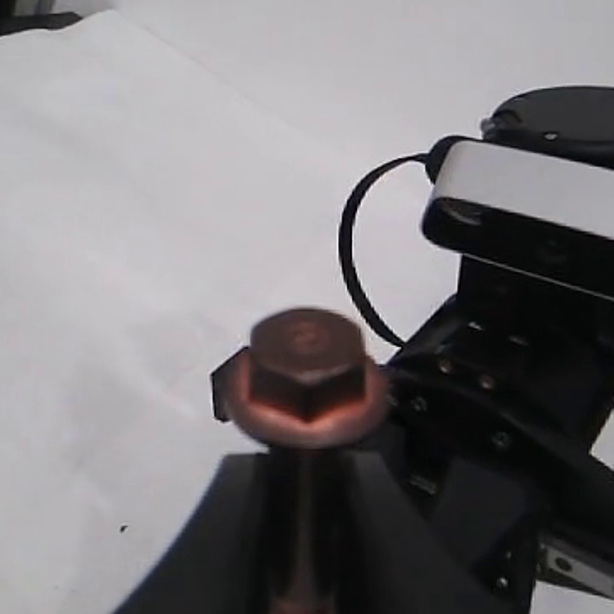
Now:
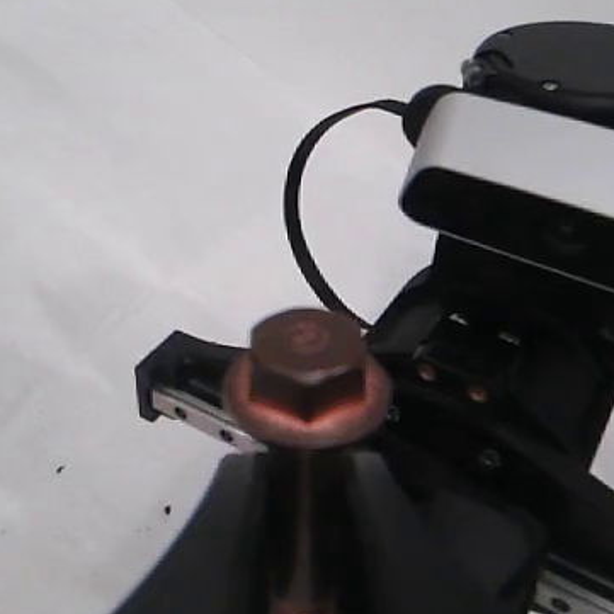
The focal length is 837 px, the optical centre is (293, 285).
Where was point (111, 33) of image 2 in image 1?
[150, 103]
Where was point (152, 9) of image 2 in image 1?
[187, 77]
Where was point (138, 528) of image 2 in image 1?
hidden
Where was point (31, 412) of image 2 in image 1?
[94, 474]
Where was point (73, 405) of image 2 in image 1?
[133, 465]
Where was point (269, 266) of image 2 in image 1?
hidden
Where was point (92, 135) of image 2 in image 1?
[137, 202]
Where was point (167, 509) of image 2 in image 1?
hidden
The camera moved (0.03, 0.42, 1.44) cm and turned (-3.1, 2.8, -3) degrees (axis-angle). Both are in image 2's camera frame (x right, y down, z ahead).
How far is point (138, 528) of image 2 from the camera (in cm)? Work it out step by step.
Match in image 1: hidden, so can't triangulate
Estimated depth ≈ 31.1 cm
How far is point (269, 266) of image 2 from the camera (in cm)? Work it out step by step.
Match in image 1: hidden, so can't triangulate
Estimated depth ≈ 50.3 cm
